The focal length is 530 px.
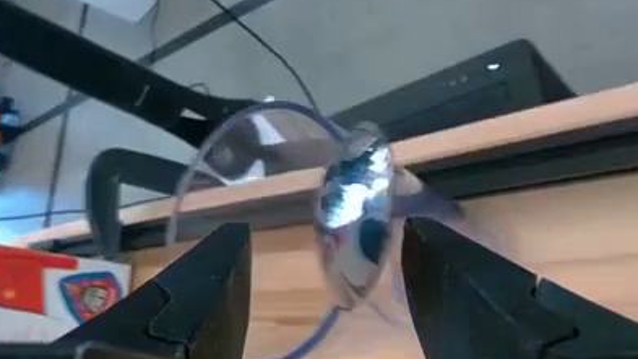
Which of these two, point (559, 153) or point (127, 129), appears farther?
point (127, 129)

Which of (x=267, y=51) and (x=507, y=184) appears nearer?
(x=507, y=184)

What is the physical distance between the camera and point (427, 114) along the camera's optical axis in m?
0.686

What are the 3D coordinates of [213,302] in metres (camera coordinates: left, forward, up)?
(0.014, 0.070, -0.016)

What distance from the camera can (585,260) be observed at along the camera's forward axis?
243mm

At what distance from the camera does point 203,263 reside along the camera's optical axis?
81mm

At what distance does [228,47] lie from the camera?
1.879 meters

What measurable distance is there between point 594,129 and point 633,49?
3.240 feet

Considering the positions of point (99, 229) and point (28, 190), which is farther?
point (28, 190)

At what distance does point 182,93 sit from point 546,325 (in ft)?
4.971

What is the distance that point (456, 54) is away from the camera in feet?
4.272

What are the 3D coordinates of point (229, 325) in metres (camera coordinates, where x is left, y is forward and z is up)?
(0.014, 0.082, -0.022)

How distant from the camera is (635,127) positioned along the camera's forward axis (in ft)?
0.752

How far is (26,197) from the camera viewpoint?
8.785ft

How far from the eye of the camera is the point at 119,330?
0.199ft

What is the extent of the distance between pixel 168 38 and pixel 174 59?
13.6 cm

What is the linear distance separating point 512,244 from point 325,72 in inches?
53.24

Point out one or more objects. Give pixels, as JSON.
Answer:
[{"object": "glass", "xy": [288, 197]}]
